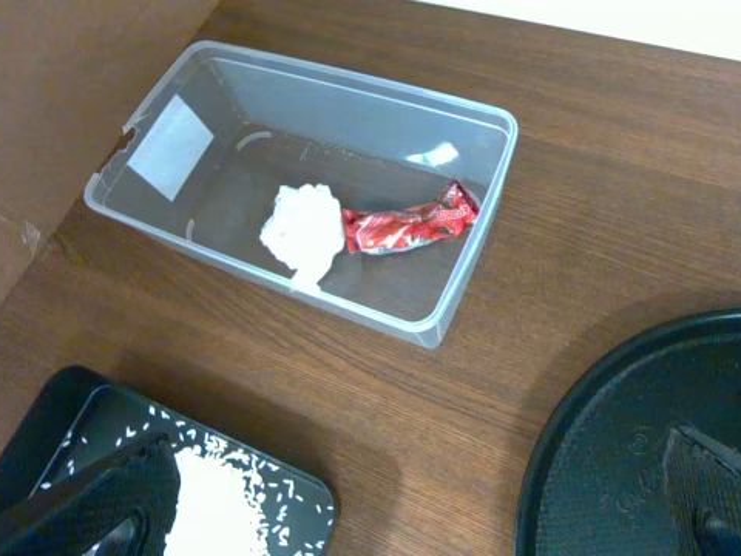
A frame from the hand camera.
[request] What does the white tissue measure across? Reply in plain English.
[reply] Approximately 7.5cm.
